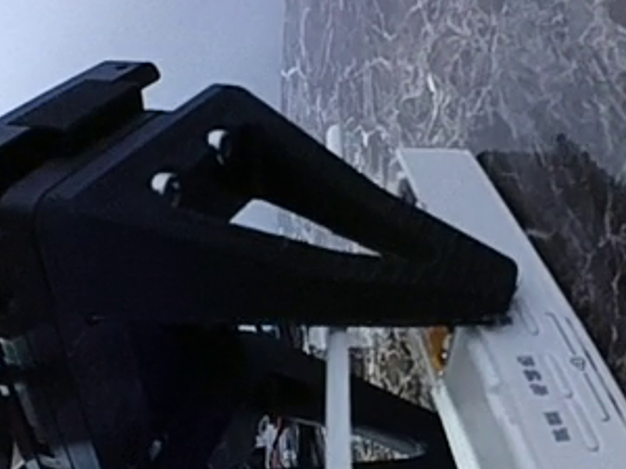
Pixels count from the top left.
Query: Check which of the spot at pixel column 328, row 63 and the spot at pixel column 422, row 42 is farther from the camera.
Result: I think the spot at pixel column 328, row 63.
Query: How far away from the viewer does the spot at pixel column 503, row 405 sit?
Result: About 108 mm from the camera.
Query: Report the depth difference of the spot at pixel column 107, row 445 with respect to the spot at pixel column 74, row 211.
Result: Something like 30 mm.
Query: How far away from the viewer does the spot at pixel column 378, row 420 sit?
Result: That's 159 mm.
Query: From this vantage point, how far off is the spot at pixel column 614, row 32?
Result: 114 mm from the camera.
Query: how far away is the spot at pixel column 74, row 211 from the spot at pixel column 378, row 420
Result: Looks like 86 mm.
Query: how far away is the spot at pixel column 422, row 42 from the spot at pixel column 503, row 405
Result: Just about 146 mm.
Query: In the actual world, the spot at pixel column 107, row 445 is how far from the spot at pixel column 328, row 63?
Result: Estimated: 299 mm.
